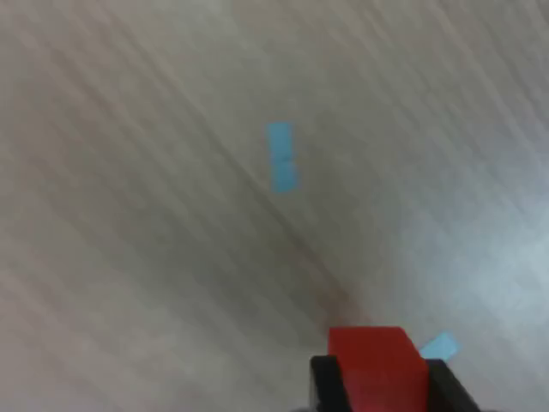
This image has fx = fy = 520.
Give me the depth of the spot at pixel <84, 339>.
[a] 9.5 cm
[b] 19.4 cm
[b] 19.4 cm
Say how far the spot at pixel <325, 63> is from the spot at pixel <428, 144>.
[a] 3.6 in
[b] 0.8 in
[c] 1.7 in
[c] 1.7 in
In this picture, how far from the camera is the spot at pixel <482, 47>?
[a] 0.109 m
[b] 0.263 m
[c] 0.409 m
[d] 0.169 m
[d] 0.169 m
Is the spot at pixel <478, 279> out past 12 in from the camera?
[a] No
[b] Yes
[a] No
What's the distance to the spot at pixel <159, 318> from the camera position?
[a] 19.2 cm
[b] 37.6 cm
[a] 19.2 cm
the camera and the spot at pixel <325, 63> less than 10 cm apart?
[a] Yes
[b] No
[b] No
